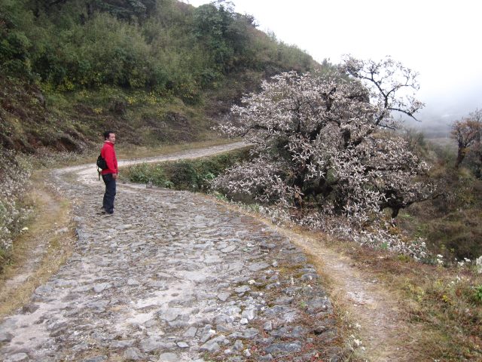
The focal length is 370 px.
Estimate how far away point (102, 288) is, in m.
5.957
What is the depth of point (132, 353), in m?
4.211
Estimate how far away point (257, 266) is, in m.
6.557
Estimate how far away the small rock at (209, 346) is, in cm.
435.0
